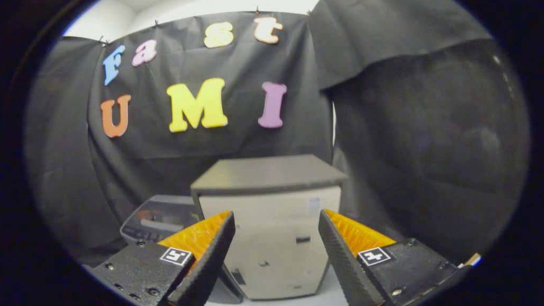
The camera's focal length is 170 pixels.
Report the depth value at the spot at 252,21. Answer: About 696 mm
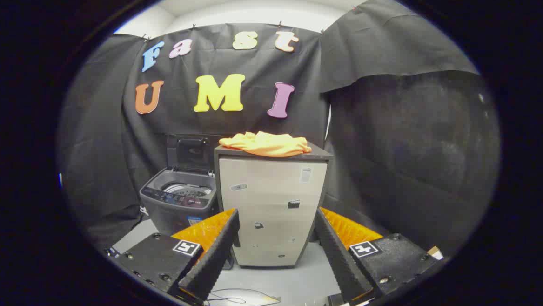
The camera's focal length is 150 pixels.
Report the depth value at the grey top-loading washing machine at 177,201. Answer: About 449 mm
